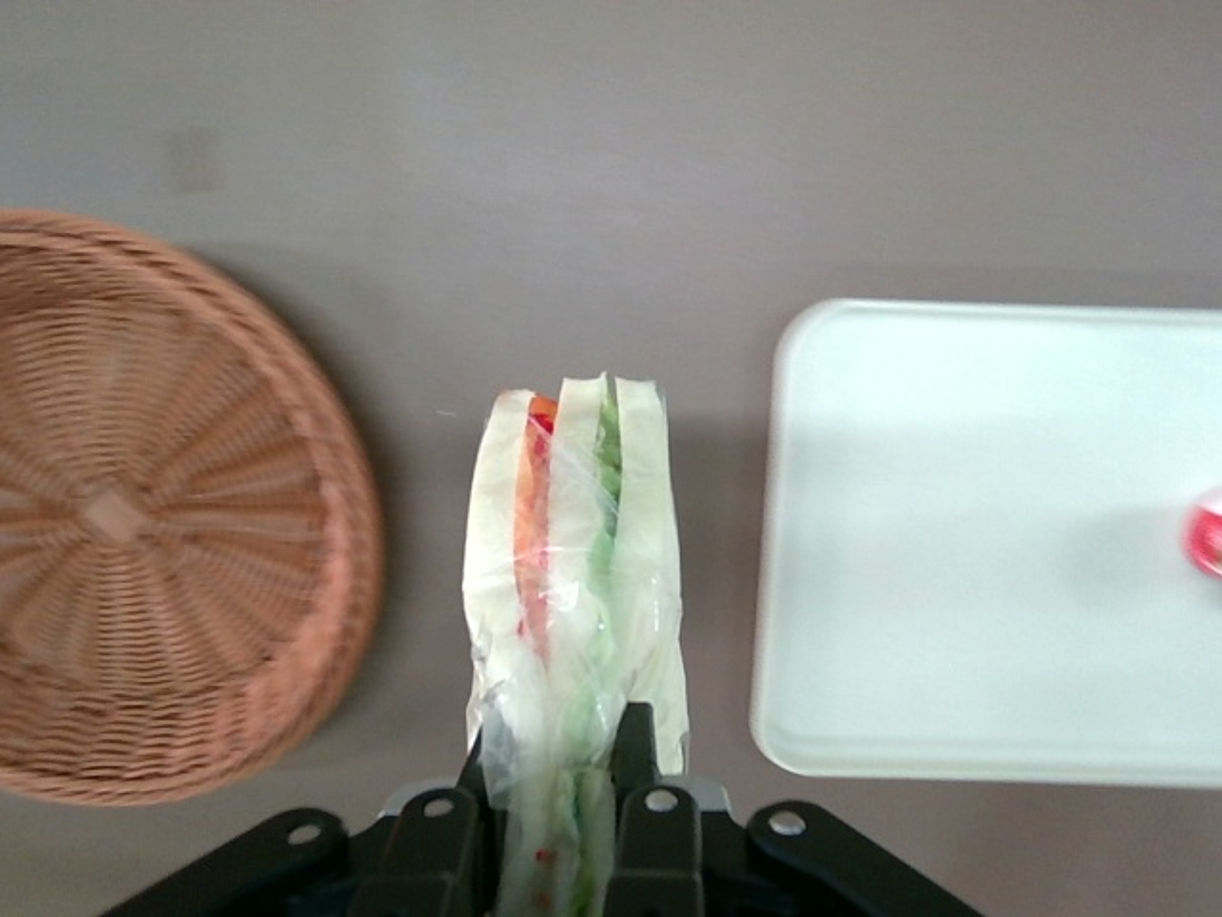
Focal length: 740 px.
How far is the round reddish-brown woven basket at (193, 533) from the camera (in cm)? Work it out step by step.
Real span ≈ 26.6 cm
Opposite edges: (190, 258), (190, 793)
Apparent span = 793 - 258 = 535 px
Depth = focal length * real span / apparent span = 740 * 26.6 / 535 = 36.8 cm
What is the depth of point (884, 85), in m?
0.36
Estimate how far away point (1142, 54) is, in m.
0.35
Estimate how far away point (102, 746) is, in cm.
39.5
